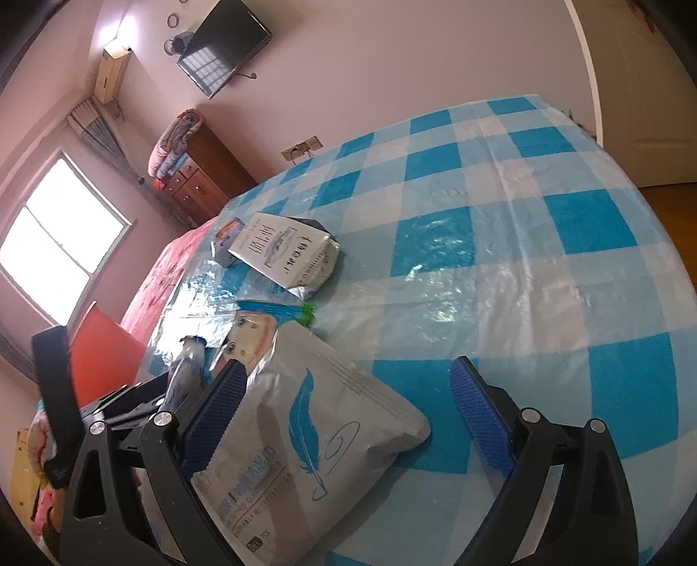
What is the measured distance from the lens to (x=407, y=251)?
0.18 meters

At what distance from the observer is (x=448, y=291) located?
147 millimetres

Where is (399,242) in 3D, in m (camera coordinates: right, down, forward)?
(0.034, -0.033, 0.191)

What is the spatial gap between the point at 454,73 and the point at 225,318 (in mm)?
1324

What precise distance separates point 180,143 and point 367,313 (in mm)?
2081

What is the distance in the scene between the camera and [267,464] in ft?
0.34

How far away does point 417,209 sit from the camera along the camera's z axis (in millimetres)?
203

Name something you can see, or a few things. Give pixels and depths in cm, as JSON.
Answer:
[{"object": "printed wrapper", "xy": [257, 331], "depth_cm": 16.8}, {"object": "blue feather", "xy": [309, 429], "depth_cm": 10.8}]

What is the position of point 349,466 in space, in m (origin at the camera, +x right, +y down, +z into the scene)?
(-0.001, 0.075, 0.095)

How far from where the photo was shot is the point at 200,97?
136.8 cm

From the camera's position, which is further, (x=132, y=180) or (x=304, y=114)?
(x=132, y=180)

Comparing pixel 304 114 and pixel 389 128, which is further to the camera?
pixel 304 114

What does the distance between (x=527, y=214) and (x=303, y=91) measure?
156.1 cm

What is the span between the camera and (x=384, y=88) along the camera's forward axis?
106.8 cm

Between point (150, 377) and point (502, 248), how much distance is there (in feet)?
1.38

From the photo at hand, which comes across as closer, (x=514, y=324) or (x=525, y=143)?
(x=514, y=324)

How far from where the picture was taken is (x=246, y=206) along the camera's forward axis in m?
0.44

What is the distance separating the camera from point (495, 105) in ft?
0.82
